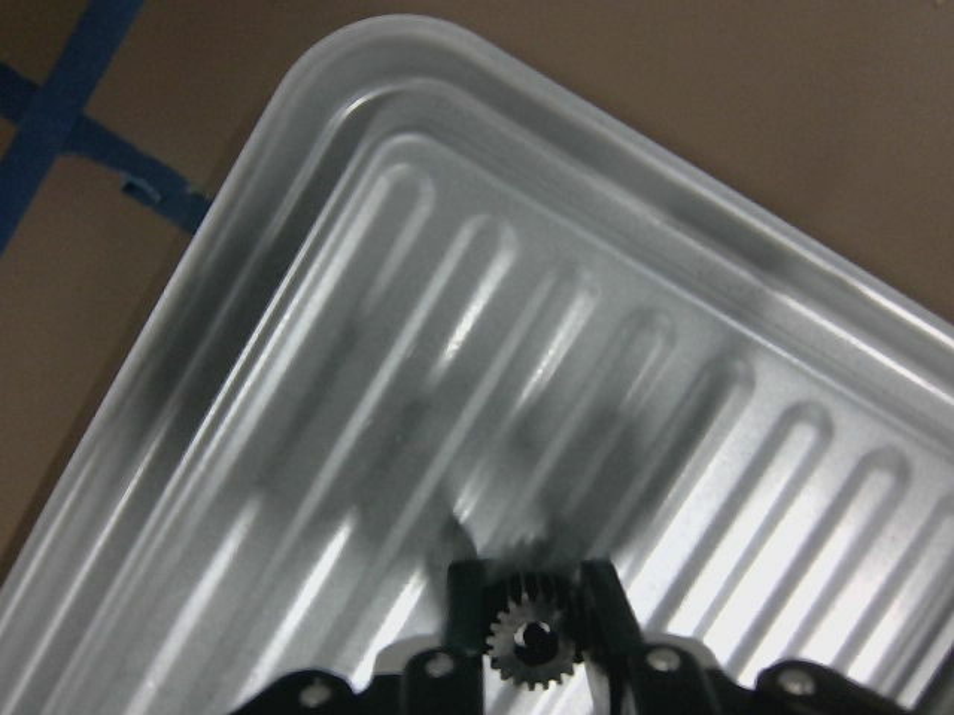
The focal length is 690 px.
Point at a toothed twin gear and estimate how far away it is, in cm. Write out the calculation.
Location: (531, 651)
Edge pixels: (520, 594), (538, 683)
Apparent size = sqrt((538 - 520)**2 + (683 - 594)**2) = 91 px
True size ~ 1.9 cm
Depth = focal length * true size / apparent size = 690 * 1.9 / 91 = 14.4 cm
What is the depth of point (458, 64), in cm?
13.8
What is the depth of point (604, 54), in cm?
14.6
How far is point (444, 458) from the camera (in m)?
0.150
